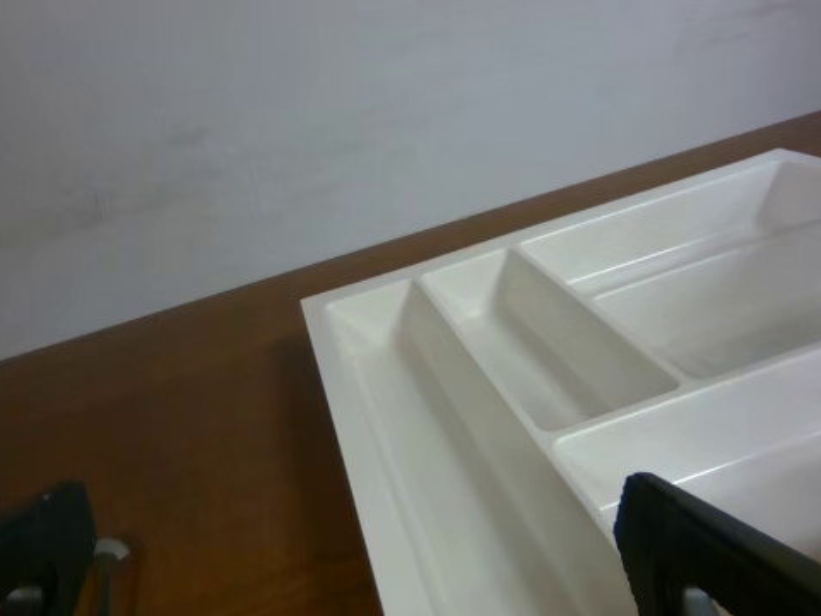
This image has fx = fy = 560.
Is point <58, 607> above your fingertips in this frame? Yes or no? No.
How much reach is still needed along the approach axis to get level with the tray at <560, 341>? Around 0.262 metres.
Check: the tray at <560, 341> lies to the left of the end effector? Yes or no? No.
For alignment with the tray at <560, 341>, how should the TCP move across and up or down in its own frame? Right by 0.137 metres / down by 0.115 metres.
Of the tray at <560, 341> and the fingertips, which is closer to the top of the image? The tray at <560, 341>.
